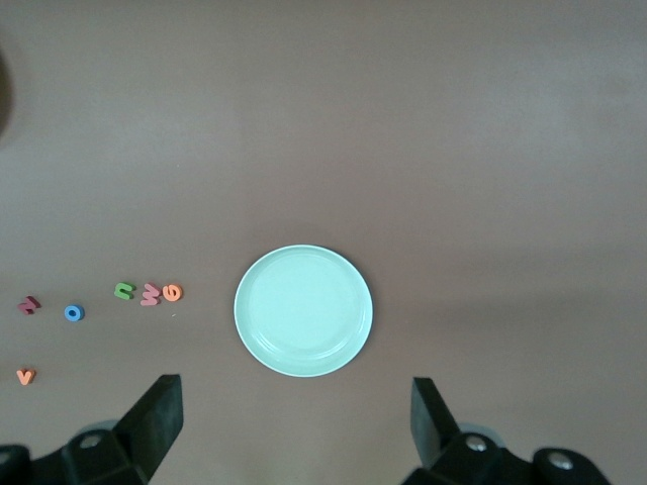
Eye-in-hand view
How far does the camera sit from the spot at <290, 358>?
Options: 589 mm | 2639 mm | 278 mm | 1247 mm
589 mm
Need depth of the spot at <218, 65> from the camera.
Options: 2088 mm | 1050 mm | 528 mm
528 mm
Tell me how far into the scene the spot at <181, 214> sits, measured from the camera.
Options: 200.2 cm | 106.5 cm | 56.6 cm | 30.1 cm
56.6 cm
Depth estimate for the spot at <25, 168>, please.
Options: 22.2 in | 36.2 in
22.2 in
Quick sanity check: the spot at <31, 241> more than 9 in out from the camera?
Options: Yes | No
Yes
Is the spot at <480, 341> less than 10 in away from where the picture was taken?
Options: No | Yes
No
